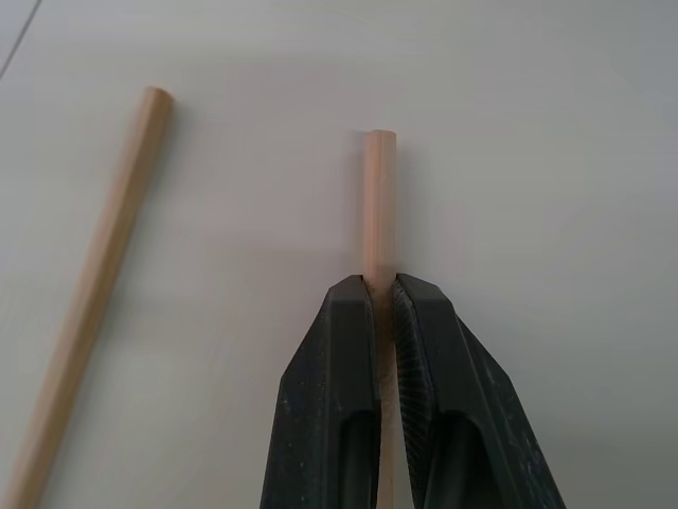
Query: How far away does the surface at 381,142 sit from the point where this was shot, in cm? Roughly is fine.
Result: roughly 10 cm
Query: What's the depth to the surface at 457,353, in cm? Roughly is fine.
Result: roughly 7 cm
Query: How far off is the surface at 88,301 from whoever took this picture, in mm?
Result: roughly 107 mm
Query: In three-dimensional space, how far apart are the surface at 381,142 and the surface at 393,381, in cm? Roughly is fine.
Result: roughly 6 cm
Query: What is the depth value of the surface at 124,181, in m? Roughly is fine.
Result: roughly 0.11 m
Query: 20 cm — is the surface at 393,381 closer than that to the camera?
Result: yep
